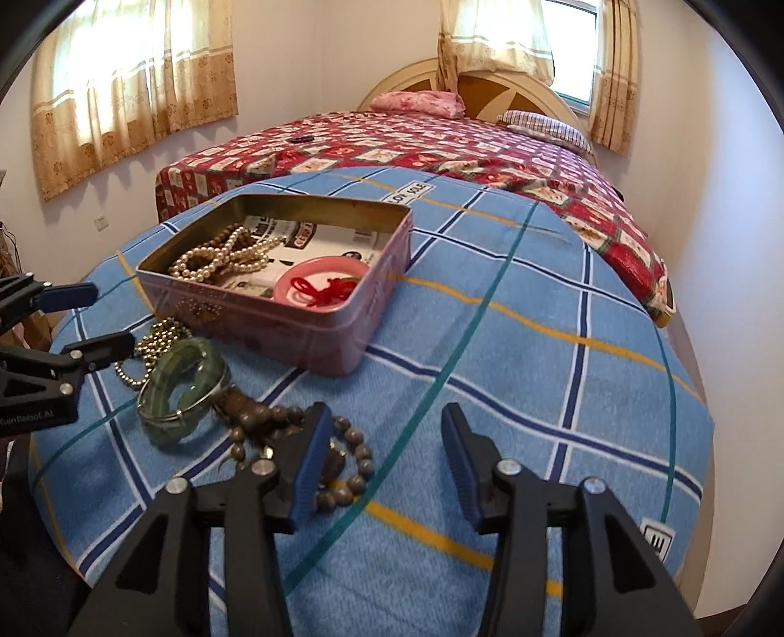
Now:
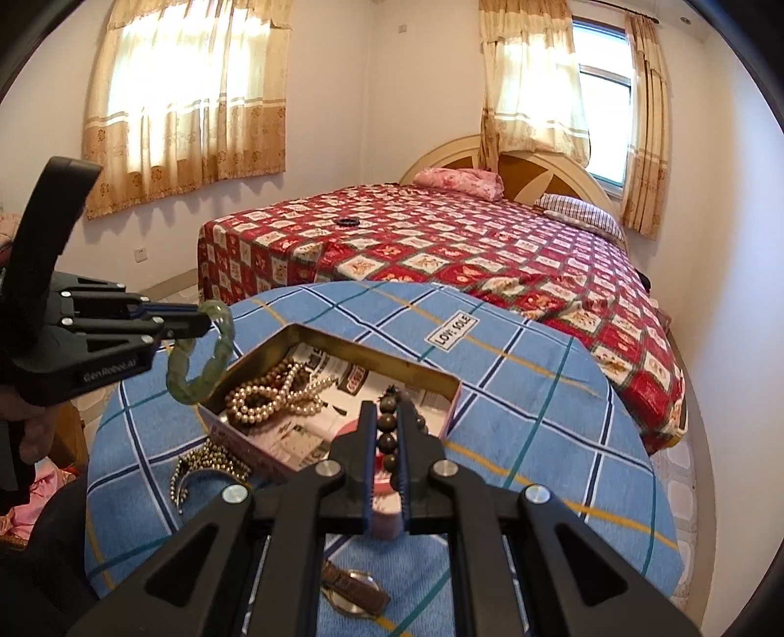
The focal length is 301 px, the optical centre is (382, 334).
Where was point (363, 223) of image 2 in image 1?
[317, 138]
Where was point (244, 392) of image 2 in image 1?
[185, 256]
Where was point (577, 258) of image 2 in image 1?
[543, 159]
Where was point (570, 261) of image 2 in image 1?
[534, 159]
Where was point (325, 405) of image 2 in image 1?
[271, 261]
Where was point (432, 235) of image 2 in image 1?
[387, 139]
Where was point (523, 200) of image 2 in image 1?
[485, 117]
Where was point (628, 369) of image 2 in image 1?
[603, 237]
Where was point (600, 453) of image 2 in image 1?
[586, 292]
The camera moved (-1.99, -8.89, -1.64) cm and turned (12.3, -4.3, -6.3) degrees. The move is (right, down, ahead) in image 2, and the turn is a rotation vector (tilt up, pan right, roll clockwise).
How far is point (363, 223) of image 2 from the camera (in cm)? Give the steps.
Same point in image 1: (317, 138)
Lens distortion: too large to triangulate
Depth by eye ≈ 92.7 cm
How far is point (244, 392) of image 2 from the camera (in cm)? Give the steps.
Same point in image 1: (185, 256)
Lens distortion: too large to triangulate
Depth by eye ≈ 25.0 cm
